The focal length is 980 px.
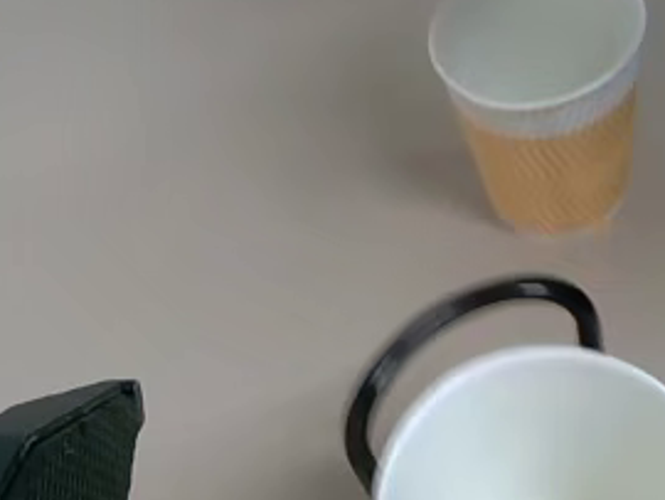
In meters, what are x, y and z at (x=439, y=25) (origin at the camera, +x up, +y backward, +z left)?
(0.075, -0.336, -0.036)

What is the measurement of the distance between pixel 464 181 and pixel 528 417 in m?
0.17

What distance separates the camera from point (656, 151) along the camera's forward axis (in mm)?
387

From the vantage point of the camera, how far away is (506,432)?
0.25 metres

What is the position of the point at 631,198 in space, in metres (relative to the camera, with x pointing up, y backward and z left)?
(0.020, -0.377, -0.116)

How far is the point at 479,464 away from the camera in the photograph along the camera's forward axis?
0.830 ft

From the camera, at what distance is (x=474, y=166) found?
40.4cm

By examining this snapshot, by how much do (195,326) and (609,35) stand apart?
7.52 inches

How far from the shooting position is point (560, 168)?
0.34 meters

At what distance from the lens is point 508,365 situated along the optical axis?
228mm

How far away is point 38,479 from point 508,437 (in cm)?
19.0

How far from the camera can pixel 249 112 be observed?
45.8cm

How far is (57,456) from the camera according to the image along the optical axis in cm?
8.1

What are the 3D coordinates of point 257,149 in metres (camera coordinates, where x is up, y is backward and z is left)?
(0.045, -0.443, 0.033)

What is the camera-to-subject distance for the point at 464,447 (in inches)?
9.61
